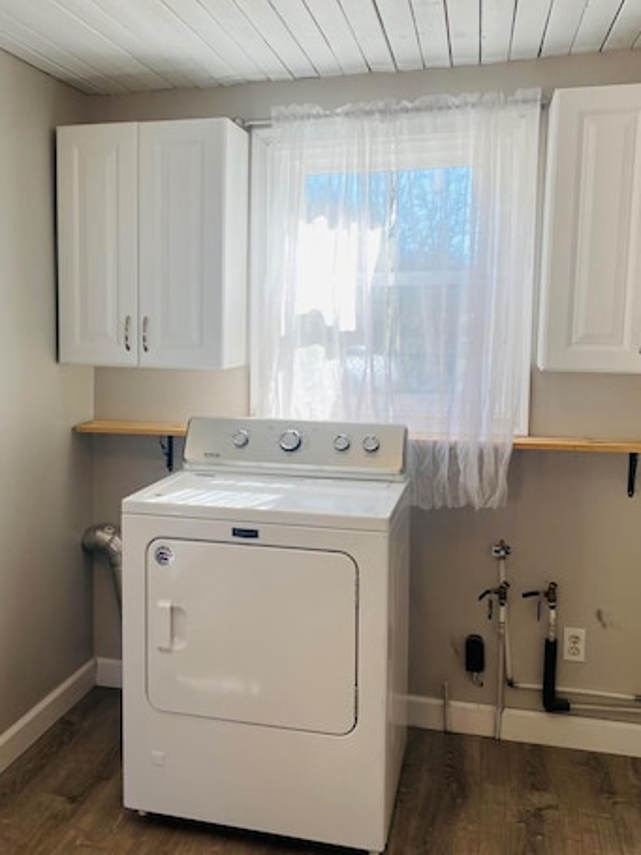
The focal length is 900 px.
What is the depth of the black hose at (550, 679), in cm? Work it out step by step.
Edges: (554, 637), (556, 713)
True size: about 25.2 cm
Apparent size = sqrt((556 - 554)^2 + (713 - 637)^2) = 76 px
Depth = focal length * true size / apparent size = 900 * 25.2 / 76 = 298.4 cm
